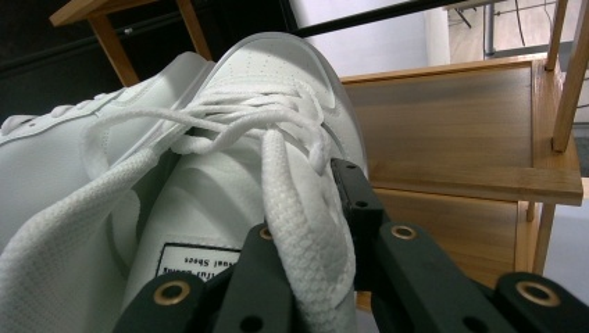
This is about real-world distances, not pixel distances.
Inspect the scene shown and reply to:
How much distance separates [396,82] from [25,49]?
1.175 meters

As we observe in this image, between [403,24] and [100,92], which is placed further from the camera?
[403,24]

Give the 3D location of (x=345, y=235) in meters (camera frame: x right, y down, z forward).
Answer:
(0.014, 0.018, 0.079)

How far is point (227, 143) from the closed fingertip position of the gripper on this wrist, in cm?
4.0

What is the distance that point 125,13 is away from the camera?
3.830ft

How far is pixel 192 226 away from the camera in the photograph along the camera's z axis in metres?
0.105

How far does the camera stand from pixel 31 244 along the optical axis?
70 millimetres

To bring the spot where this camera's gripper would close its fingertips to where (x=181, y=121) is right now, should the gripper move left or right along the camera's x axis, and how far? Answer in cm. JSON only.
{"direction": "left", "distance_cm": 5.4}

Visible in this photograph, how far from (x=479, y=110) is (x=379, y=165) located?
110mm

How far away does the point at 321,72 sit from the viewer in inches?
6.77

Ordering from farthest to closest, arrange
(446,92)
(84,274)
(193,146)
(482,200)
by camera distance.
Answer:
(482,200), (446,92), (193,146), (84,274)

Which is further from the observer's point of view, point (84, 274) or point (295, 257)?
point (84, 274)

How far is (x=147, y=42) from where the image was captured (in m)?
1.268

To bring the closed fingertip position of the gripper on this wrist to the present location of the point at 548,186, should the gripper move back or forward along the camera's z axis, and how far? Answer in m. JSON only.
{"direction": "forward", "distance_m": 0.048}

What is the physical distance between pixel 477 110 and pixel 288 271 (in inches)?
10.22

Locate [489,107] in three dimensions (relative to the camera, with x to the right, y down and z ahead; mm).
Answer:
(166, -50, 253)

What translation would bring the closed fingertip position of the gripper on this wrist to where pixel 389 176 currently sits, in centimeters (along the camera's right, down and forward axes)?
(5.8, -0.1, 9.8)

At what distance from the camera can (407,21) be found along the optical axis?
61.44 inches

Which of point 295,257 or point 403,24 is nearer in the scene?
point 295,257

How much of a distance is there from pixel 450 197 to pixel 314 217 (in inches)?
16.44

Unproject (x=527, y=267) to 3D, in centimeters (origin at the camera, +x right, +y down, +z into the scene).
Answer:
(24.2, 10.3, 30.9)

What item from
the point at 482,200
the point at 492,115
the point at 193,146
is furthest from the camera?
the point at 482,200

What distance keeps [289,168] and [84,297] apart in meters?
0.071

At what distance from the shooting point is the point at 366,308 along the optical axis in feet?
1.078

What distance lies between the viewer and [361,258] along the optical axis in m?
0.082

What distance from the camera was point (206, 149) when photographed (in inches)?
4.81

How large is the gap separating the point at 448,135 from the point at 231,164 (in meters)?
0.189
